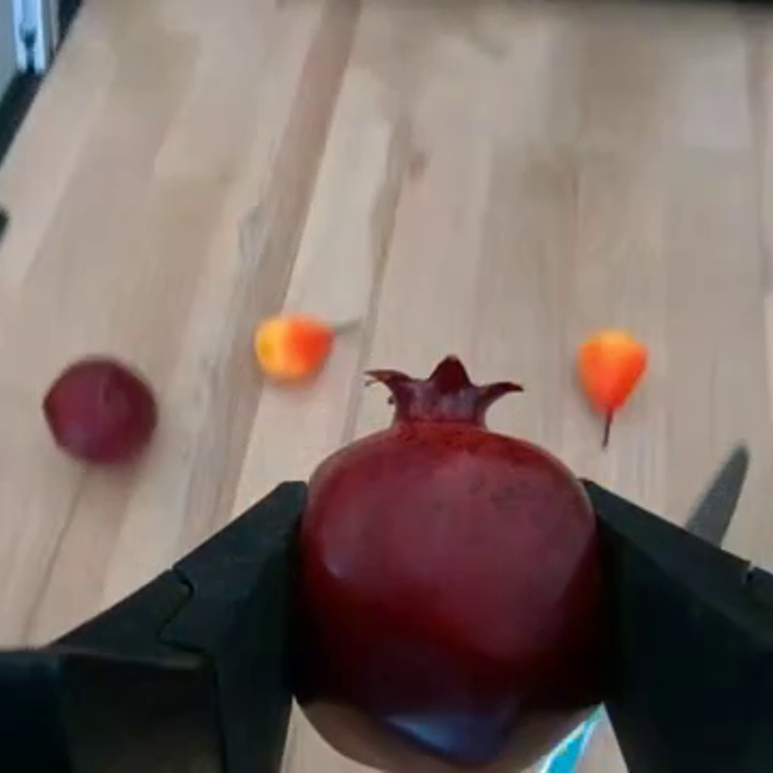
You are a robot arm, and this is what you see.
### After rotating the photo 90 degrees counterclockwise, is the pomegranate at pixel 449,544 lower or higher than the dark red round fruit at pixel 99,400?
higher

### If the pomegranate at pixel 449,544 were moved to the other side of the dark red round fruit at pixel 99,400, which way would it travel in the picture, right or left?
left

